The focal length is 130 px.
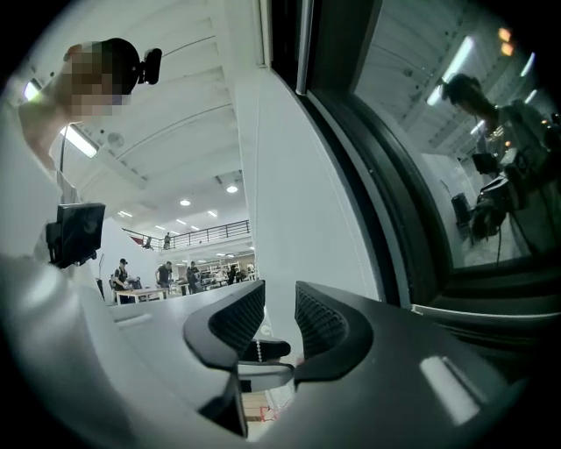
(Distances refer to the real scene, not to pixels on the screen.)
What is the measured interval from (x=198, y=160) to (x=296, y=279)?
2.04 m

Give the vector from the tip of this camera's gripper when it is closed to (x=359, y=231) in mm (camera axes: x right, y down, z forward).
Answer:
(184, -27, 160)

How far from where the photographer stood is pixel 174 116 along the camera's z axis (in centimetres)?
93.2

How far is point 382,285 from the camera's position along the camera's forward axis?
21.7 cm

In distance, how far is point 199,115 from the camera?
1.04 metres

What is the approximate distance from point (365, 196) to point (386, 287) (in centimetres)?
20.0

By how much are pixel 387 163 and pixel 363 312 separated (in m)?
0.30

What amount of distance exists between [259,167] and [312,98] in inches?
12.65

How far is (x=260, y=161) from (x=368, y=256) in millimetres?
340

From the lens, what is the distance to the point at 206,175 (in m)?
1.66

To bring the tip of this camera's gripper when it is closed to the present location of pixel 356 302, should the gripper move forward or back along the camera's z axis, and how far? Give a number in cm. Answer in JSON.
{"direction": "back", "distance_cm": 4.3}

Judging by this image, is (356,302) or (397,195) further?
(397,195)

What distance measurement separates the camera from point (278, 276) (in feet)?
0.78

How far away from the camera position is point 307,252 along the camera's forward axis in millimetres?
234

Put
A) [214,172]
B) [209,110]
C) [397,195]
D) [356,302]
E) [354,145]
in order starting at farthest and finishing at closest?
[214,172] > [209,110] > [354,145] > [397,195] > [356,302]

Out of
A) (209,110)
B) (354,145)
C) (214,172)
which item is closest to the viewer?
(354,145)

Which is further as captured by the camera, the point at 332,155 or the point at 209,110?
the point at 209,110

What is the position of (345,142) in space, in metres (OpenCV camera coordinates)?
(0.164, -0.194, 0.283)

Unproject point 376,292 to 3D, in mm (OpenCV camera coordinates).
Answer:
(209, 158, 228)

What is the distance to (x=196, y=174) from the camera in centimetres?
163.6

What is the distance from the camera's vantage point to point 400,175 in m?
0.20

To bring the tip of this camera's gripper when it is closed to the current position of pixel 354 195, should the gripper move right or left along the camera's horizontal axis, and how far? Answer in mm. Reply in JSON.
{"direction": "right", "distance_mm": 175}

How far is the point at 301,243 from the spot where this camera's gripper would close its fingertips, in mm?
139

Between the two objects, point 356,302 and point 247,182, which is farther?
point 247,182

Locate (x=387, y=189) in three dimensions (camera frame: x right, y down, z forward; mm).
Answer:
(219, -61, 221)

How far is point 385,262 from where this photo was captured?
224mm

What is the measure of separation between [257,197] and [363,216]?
0.780 feet
